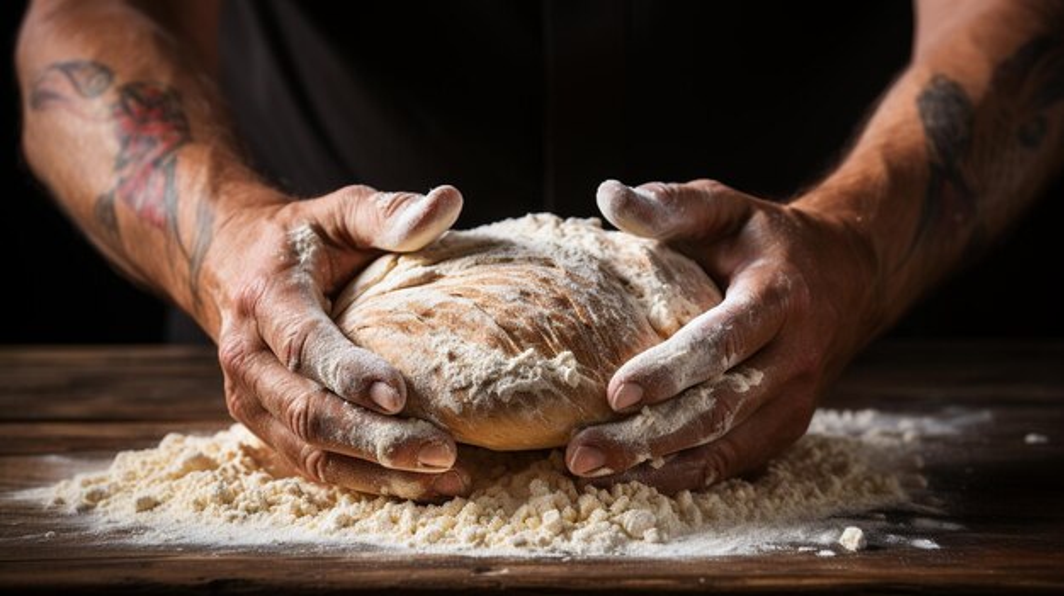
Tell me: the pile of flour or the spot at [1032, 138], which is nearer the camera?
=> pile of flour
Tell me: the dough ball or the spot at [918, 208], which is nearer the camera?
=> dough ball
Tell me: the spot at [262, 330] or the spot at [993, 106], which is nearer the camera?
=> spot at [262, 330]
Length of the straight line joining the spot at [1032, 138] and the dough ball near [520, 323] in centimeters?
=> 43.2
